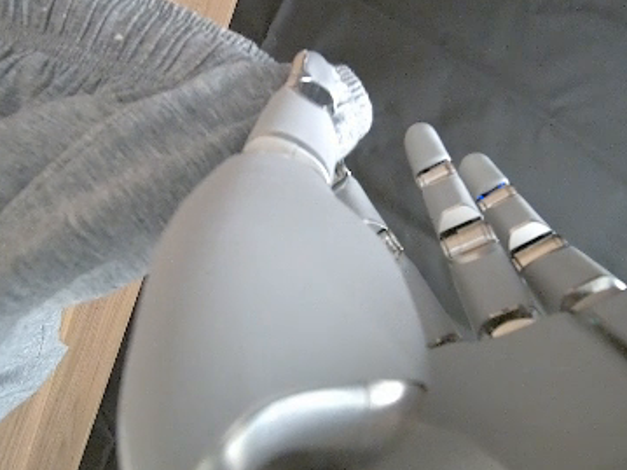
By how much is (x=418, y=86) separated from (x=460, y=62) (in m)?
0.058

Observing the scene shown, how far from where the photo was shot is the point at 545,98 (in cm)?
49.4

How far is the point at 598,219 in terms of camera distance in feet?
1.655

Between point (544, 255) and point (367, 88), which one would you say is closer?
point (544, 255)

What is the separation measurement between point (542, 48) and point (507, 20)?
0.179ft

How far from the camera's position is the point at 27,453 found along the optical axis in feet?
1.813

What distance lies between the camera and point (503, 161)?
0.514 metres

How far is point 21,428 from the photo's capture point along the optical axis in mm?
510

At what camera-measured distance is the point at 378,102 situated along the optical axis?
1.746ft

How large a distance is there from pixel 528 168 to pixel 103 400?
31.59 inches

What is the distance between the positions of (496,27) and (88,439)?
3.092ft

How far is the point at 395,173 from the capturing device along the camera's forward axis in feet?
1.779

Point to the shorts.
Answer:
(30,128)

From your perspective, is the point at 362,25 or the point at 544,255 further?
the point at 362,25

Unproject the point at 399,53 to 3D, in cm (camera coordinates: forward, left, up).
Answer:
(52.0, -11.5, 22.1)

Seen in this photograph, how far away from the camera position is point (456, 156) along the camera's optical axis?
523 millimetres

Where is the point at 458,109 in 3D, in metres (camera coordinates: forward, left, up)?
(0.514, -0.194, 0.153)
